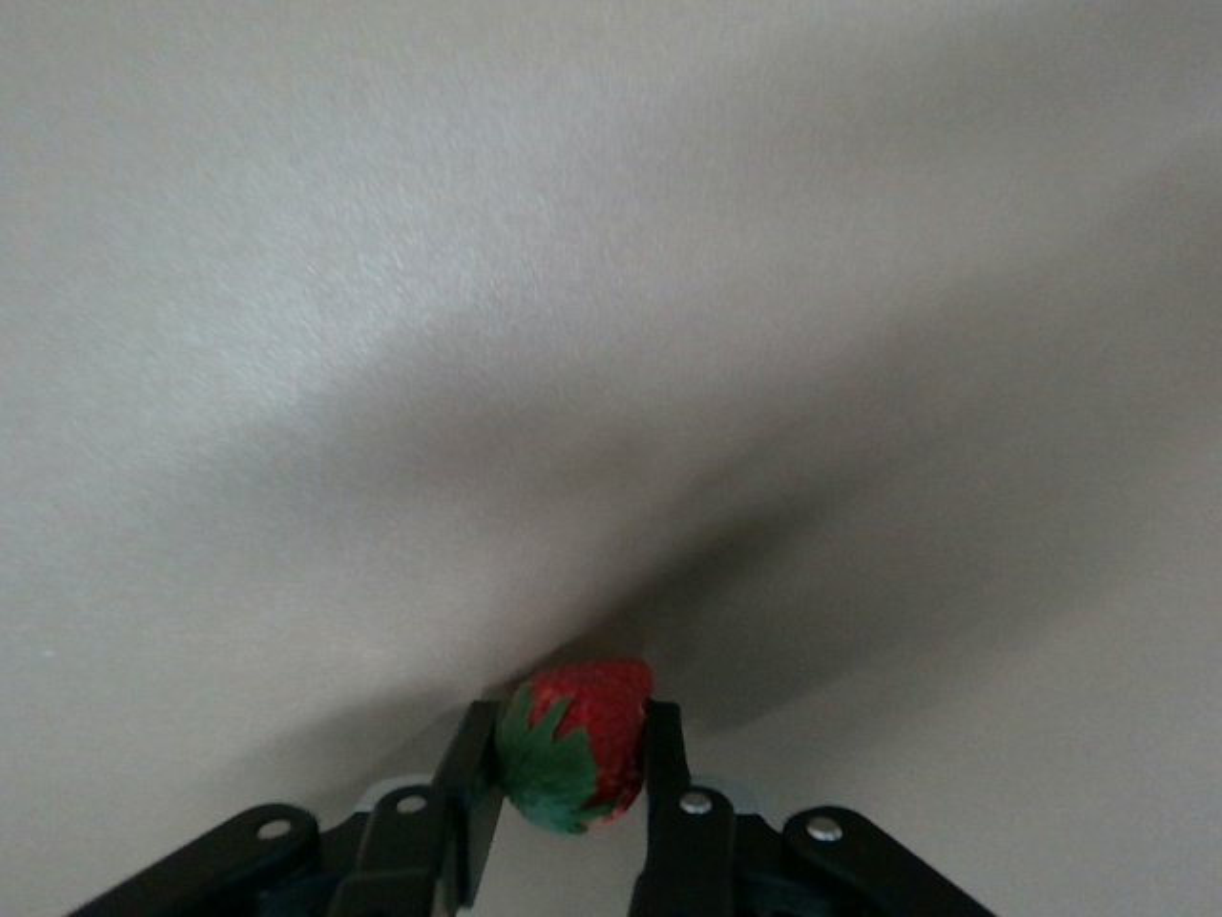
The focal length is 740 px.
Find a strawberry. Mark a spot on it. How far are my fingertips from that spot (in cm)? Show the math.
Where the fingertips would meet: at (570, 746), depth ≈ 16.4 cm
Strawberry: at (569, 726), depth ≈ 13.8 cm
Forward = object depth − fingertip depth = 13.8 − 16.4 = -2.6 cm
Right of the fingertips ≈ 0.2 cm
Down from the fingertips ≈ -1.4 cm
Total distance = √(forward² + right² + down²) = √((-2.6)² + 0.2² + (-1.4)²) = 3.0 cm
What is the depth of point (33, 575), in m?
0.143
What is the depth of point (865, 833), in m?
0.108
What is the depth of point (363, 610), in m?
0.154
